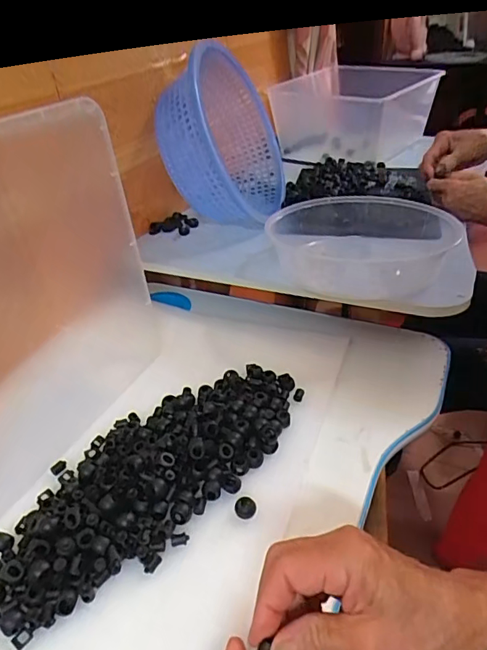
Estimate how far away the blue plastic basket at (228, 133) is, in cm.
79.7
